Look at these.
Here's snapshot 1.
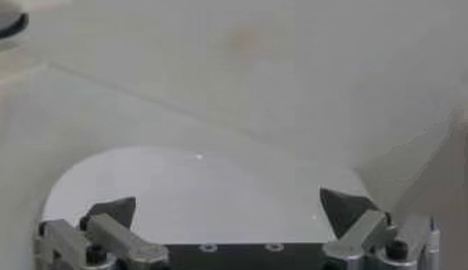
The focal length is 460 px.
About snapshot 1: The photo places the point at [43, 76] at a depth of 0.658 meters.
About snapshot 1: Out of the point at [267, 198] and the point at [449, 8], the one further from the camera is the point at [449, 8].
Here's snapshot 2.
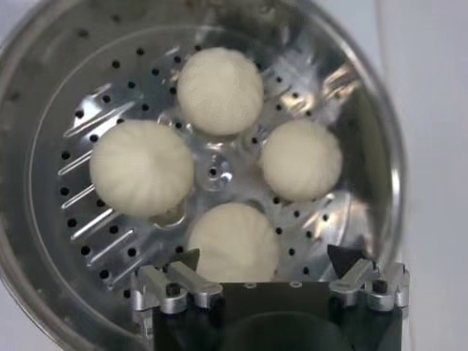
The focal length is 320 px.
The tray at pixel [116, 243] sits 0.252 meters from the camera.
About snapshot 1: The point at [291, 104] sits 0.740 meters from the camera.
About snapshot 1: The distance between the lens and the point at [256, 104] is 0.738 meters.
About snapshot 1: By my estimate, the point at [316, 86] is 0.731 meters from the camera.
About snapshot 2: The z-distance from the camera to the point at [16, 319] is 0.342 meters.
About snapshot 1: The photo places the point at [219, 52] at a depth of 0.704 meters.
